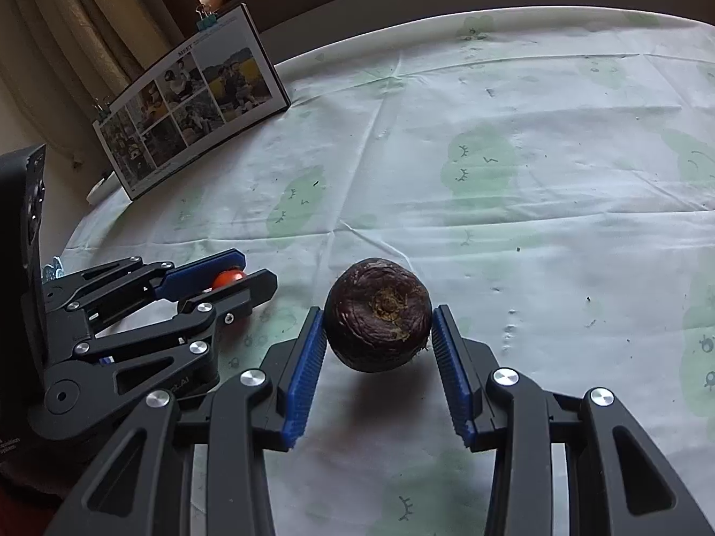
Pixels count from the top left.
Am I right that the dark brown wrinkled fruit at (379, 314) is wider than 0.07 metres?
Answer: no
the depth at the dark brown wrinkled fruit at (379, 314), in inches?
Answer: 4.4
